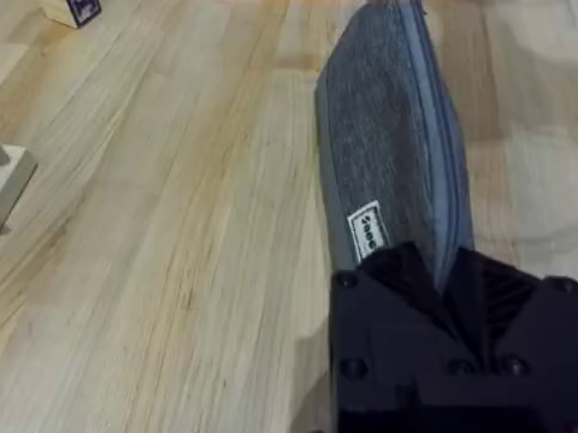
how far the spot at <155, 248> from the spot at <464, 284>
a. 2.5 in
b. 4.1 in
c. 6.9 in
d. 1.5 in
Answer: c
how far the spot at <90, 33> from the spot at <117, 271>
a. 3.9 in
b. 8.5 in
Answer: b
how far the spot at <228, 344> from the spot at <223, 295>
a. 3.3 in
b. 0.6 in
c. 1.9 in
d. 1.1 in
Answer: d
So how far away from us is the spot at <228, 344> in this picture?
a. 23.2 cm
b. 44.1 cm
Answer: a
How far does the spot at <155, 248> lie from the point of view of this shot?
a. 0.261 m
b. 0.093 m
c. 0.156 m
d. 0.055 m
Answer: a
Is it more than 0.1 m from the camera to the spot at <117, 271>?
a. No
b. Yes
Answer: b
